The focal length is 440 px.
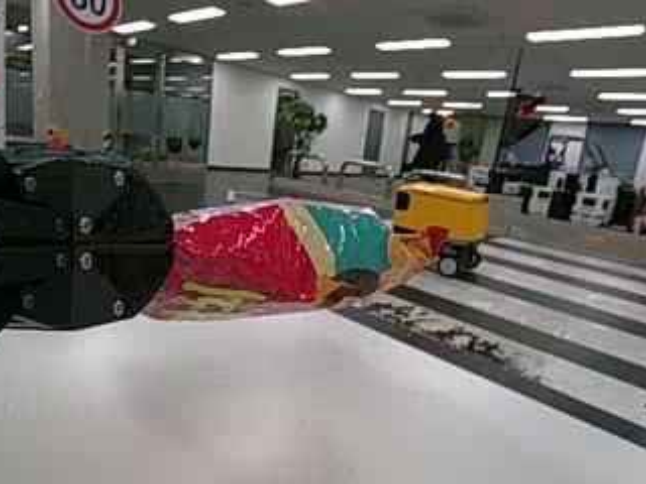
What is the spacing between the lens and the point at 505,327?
2.727m

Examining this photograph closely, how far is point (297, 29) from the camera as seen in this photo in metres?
6.953

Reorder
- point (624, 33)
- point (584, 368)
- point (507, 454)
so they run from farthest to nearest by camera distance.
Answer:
1. point (624, 33)
2. point (584, 368)
3. point (507, 454)

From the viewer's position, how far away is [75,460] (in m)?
0.293

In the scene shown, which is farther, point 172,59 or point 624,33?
point 172,59

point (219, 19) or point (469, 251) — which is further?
point (219, 19)

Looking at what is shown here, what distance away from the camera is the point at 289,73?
967.2 centimetres

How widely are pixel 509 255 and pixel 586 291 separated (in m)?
1.186

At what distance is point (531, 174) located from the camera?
924.5 cm

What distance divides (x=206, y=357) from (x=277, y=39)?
8.215 metres

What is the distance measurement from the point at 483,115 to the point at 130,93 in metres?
7.880

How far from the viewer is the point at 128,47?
8.588m

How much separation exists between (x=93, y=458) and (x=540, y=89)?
33.983 ft

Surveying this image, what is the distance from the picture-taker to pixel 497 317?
289.7 centimetres

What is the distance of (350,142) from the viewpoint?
10165 millimetres

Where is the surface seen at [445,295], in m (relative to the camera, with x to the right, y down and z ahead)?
(0.883, 0.388, 3.209)

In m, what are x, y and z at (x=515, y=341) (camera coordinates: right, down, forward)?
(1.099, 0.571, 2.532)

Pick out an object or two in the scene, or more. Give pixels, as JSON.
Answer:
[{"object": "bag", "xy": [279, 259]}]
